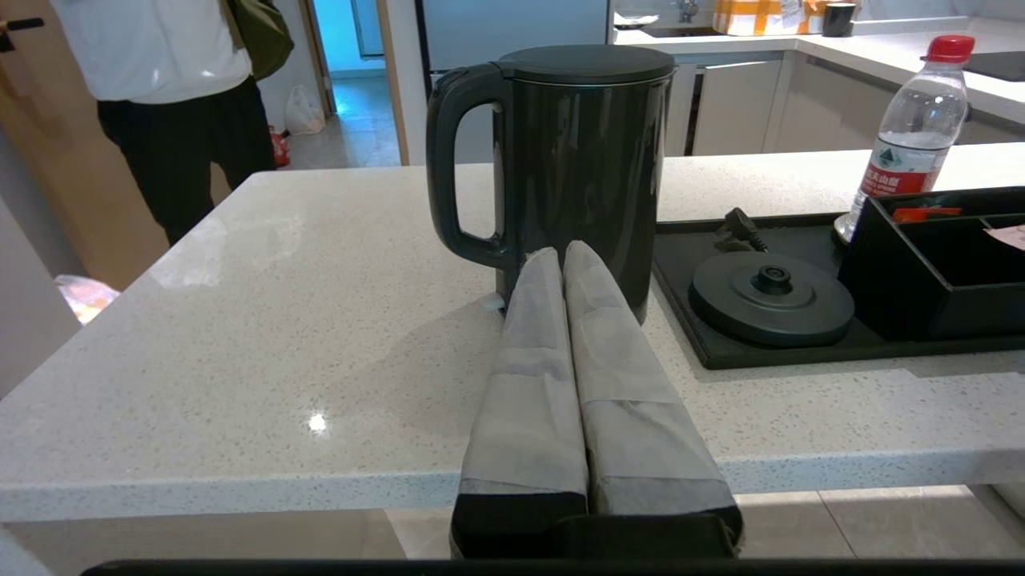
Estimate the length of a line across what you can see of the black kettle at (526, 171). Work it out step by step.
Real size ≈ 17.5 cm
Edge pixels: (425, 160), (659, 186)
Apparent size = √((659 - 425)² + (186 - 160)²) = 235 px
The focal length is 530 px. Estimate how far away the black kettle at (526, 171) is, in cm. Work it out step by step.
Depth = focal length × real size / apparent size = 530 × 17.5 / 235 = 39.5 cm
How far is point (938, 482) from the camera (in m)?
0.38
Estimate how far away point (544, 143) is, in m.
0.37
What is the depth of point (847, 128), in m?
1.72
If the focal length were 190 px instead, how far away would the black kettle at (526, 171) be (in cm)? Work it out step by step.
Depth = focal length × real size / apparent size = 190 × 17.5 / 235 = 14.1 cm
